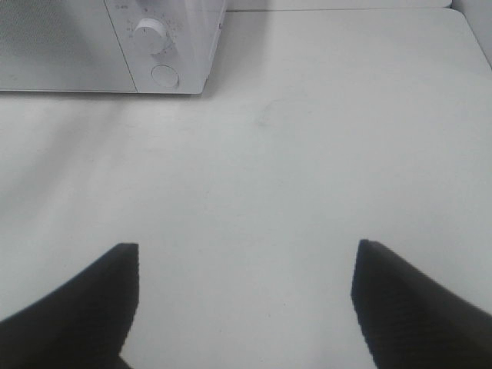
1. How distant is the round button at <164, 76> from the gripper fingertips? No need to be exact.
roughly 43 cm
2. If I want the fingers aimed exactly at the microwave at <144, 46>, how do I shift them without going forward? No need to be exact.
left by 11 cm and up by 5 cm
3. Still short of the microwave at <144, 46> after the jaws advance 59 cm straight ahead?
nope
